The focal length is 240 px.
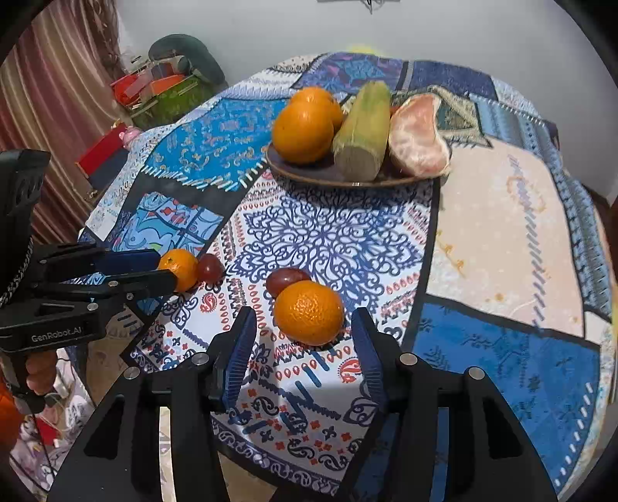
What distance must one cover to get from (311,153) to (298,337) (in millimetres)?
156

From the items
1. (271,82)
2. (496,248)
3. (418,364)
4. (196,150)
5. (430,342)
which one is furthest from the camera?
(271,82)

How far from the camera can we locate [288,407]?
0.11 metres

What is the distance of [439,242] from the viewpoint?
0.15 metres

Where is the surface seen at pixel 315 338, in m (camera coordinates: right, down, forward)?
(0.007, 0.041, 0.114)

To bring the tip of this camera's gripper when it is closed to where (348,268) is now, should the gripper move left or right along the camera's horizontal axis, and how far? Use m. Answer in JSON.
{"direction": "right", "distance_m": 0.029}

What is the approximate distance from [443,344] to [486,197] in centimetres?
14.7

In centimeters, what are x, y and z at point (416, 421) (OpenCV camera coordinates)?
(3.1, 4.4, 4.7)

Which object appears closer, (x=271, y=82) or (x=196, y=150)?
(x=196, y=150)

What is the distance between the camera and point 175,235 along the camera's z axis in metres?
0.20

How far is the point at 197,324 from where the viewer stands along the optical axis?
0.15m

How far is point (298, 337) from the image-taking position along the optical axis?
0.380 ft

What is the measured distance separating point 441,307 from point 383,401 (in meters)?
0.09

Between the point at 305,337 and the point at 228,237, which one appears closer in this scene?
the point at 305,337

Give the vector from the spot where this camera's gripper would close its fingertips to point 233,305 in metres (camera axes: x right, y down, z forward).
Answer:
(-0.047, -0.003, 0.025)

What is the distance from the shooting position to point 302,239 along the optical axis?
0.18 m

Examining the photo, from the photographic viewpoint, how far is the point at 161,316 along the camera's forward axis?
0.511ft

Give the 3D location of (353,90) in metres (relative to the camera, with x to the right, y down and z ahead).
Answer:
(0.097, -0.311, 0.362)

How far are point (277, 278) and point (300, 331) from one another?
0.04 metres

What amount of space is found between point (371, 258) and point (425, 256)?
3.8 cm

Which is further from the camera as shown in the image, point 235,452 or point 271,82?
point 271,82

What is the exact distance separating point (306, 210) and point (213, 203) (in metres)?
0.10

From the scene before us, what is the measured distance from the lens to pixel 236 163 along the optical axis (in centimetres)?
24.4

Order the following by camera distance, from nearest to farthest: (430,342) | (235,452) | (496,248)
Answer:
(235,452) → (430,342) → (496,248)

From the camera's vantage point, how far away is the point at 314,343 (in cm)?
11.7

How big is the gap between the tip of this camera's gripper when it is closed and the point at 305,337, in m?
0.01

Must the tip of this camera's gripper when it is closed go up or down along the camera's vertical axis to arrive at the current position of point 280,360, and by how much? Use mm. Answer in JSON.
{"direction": "down", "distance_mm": 23}
